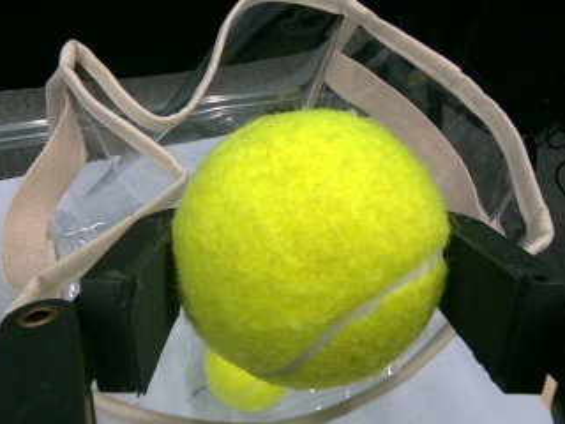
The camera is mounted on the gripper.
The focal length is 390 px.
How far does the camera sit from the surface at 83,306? roughly 3 inches
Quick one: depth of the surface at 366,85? roughly 10 inches
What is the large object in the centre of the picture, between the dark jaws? It is a fuzzy yellow tennis ball with a pale seam.
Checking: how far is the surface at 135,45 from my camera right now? roughly 48 inches
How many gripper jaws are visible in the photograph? Two gripper jaws
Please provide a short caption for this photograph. Gripper holding a ball above a clear bag
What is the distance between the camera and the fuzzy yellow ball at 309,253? roughly 3 inches
